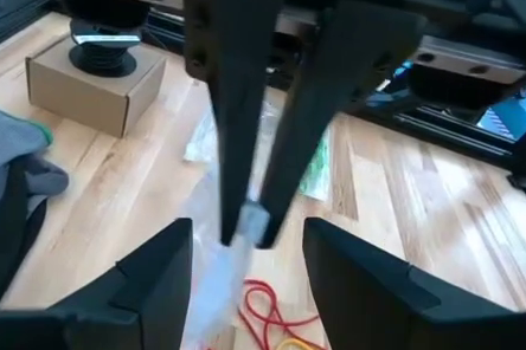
The small cardboard box near <104, 103> lies roughly 11.7 in from the fingertips.
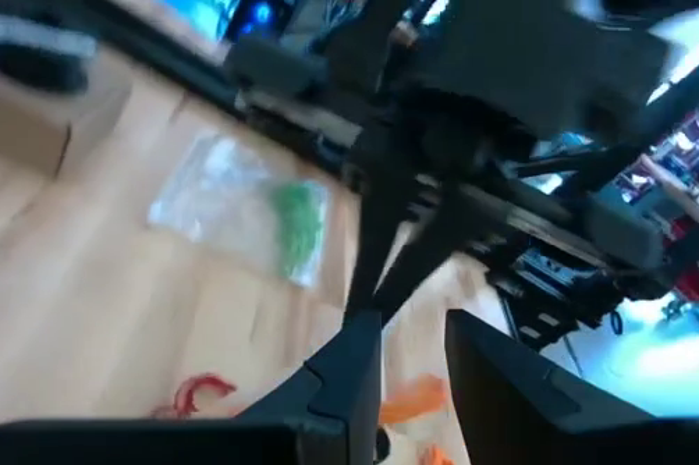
The cardboard box near <43, 127> lies roughly 12.8 in from the fingertips.
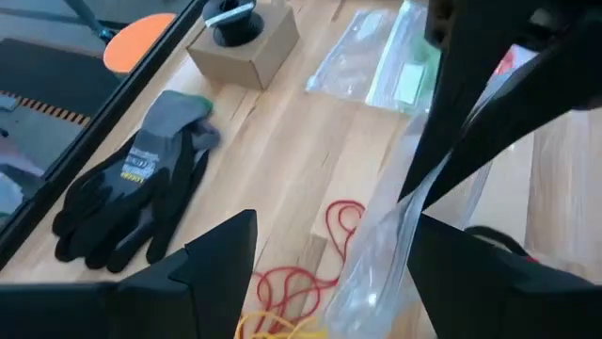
The glove near <126, 199> lies roughly 11.8 in from the fingertips.
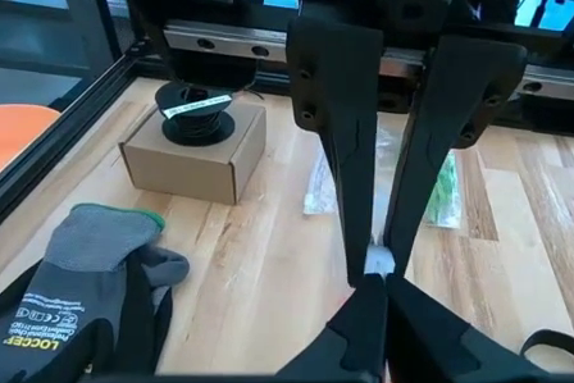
The small cardboard box near <205, 173> lies roughly 12.3 in from the fingertips.
